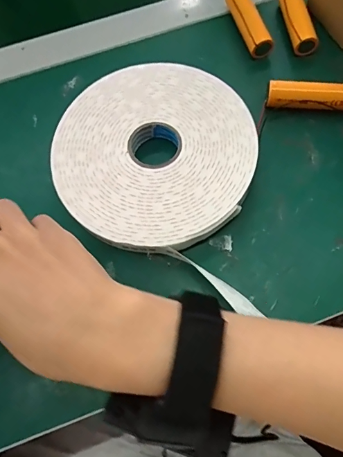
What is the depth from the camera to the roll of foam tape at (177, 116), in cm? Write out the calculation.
Edges: (50, 156), (258, 156)
Physical span across the view: about 17.0 cm
Apparent span = 258 - 50 = 208 px
Focal length: about 400 px
Distance = focal length * physical span / apparent span = 400 * 17.0 / 208 = 32.7 cm
